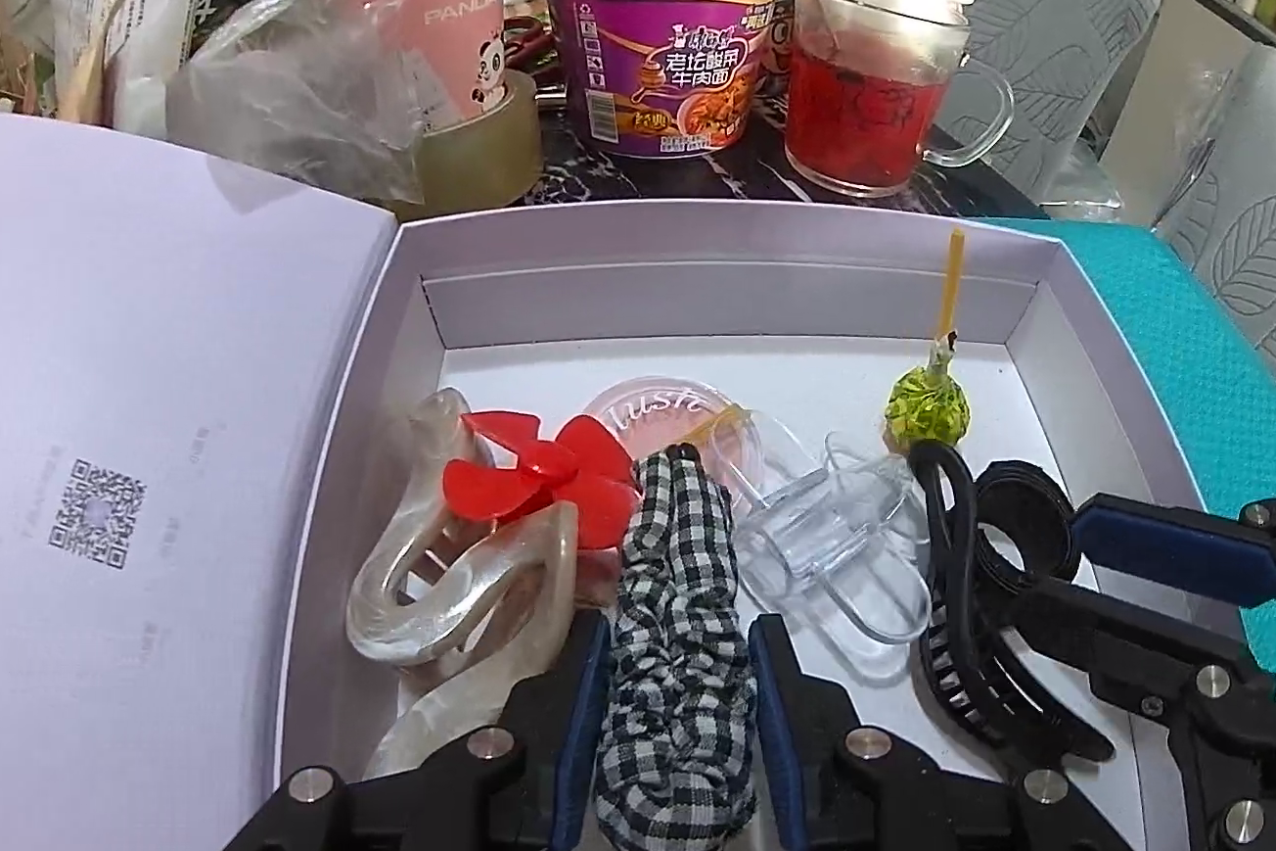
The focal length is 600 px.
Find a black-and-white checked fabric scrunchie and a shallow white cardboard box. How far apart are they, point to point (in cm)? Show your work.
Black-and-white checked fabric scrunchie: pixel (675, 673), depth ≈ 10.0 cm
Shallow white cardboard box: pixel (1096, 357), depth ≈ 15.7 cm
Offset in the image plane ≈ 15.5 cm
Depth offset = 15.7 - 10.0 = 5.7 cm
Straight-line distance = √(offset in the image plane² + depth offset²) = √(15.5² + 5.7²) = 16.5 cm
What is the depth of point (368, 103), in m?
0.162
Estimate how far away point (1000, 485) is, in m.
0.150
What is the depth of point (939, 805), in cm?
6.2
